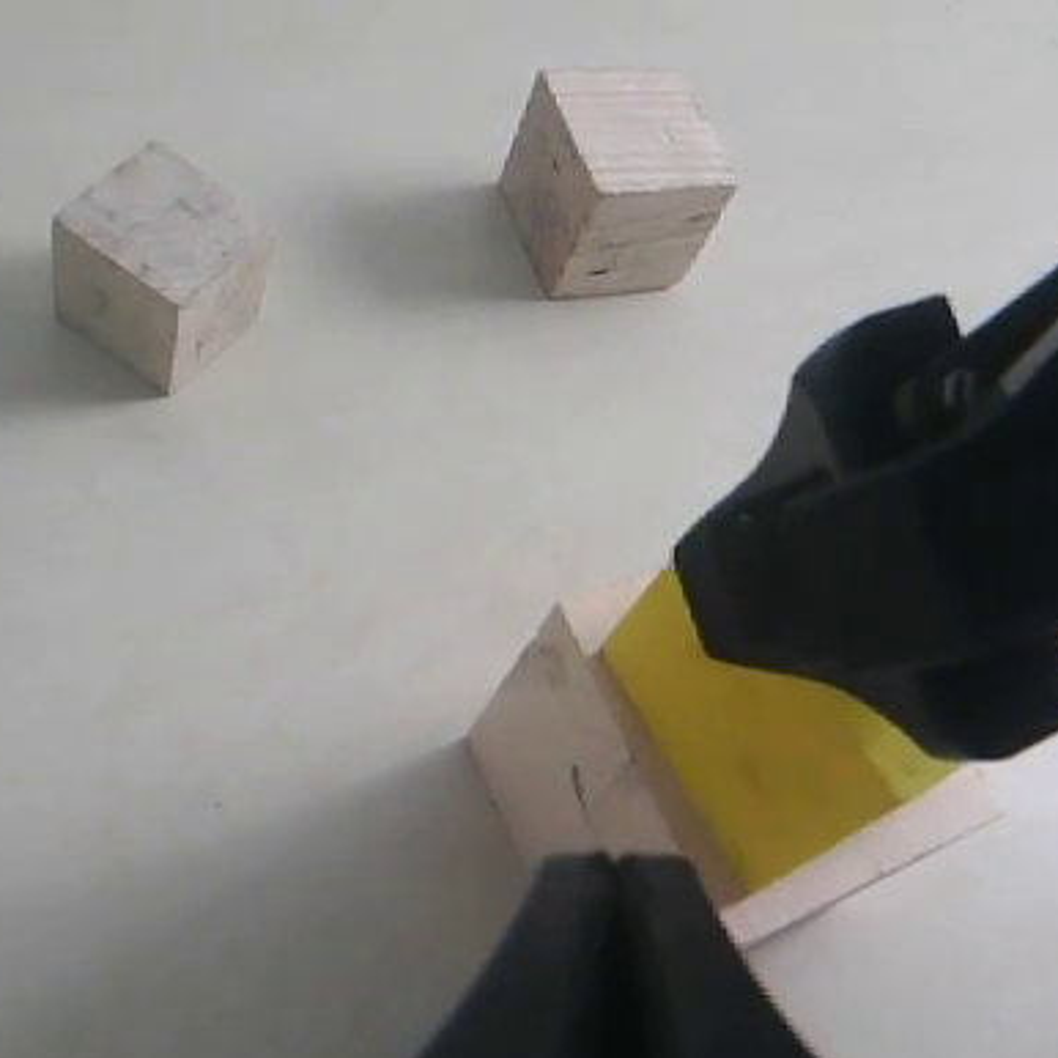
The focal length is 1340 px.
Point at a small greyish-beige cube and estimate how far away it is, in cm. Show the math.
Position in the image: (157, 253)
Edge pixels: (86, 336), (228, 195)
Apparent size = sqrt((228 - 86)^2 + (336 - 195)^2) = 200 px
Physical size: about 5.4 cm
Depth = focal length * physical size / apparent size = 1340 * 5.4 / 200 = 36.2 cm
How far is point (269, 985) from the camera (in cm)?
30.8
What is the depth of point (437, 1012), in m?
0.318
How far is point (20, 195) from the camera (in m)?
0.383
